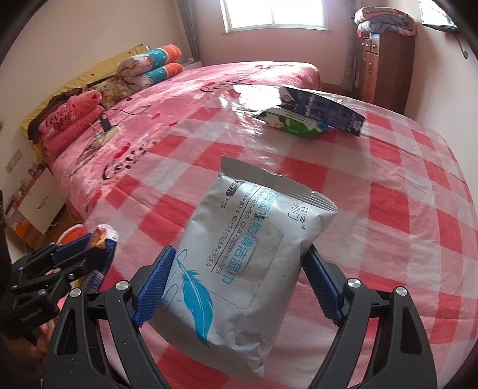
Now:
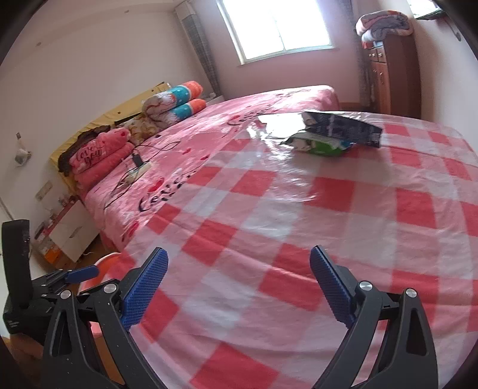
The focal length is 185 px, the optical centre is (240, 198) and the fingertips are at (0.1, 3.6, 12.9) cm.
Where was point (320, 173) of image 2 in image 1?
[291, 154]
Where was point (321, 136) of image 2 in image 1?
[296, 114]
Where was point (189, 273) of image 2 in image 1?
[145, 255]
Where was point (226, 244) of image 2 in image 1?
[183, 224]
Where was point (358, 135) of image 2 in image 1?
[337, 120]
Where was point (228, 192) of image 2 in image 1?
[190, 165]
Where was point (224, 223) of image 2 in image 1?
[183, 200]
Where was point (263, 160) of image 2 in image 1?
[231, 132]
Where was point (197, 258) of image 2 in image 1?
[153, 238]
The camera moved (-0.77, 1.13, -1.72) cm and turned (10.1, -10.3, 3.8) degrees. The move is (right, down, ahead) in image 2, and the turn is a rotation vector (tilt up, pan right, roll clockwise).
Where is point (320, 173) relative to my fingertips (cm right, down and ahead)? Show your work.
Same point in image 1: (291, 154)
Lens distortion: small
With the camera's turn undone = (291, 154) rotated by (-10.1, 10.3, -3.8) degrees = (325, 181)
Shift in y = 181 − 173 = 8 px, too small to triangulate
Depth by eye ≈ 23.9 cm
Right of the camera ≈ 11.2 cm
Down from the camera ≈ -3.4 cm
Offset = (right, down, depth) − fingertips = (11.2, -3.4, 23.9) − (0.1, 3.6, 12.9) = (11.1, -7.0, 11.0) cm
If I closed now, would that point be between the fingertips? no
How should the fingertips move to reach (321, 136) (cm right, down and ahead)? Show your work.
Same point in image 1: (296, 114)
Lens distortion: too large to triangulate
Depth by eye ≈ 25.3 cm
Right of the camera ≈ 12.3 cm
Down from the camera ≈ -9.5 cm
Offset = (right, down, depth) − fingertips = (12.3, -9.5, 25.3) − (0.1, 3.6, 12.9) = (12.2, -13.1, 12.4) cm
If I closed now, would that point be between the fingertips? no
